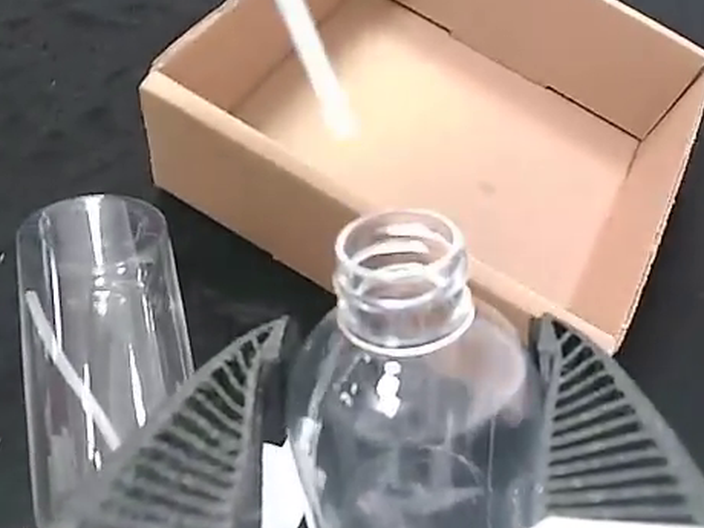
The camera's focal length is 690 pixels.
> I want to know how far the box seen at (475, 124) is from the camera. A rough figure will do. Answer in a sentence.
The box seen at (475, 124) is at a depth of 0.29 m.
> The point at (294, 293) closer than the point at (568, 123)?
Yes
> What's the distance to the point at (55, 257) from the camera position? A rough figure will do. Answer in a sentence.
The depth at the point at (55, 257) is 0.20 m.
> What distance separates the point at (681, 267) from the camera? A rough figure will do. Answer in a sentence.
Relative to the camera, the point at (681, 267) sits at a depth of 0.28 m.
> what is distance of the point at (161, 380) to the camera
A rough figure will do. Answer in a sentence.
The depth at the point at (161, 380) is 0.20 m.
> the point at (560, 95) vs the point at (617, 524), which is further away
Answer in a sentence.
Between the point at (617, 524) and the point at (560, 95), the one that lies farther from the camera is the point at (560, 95).
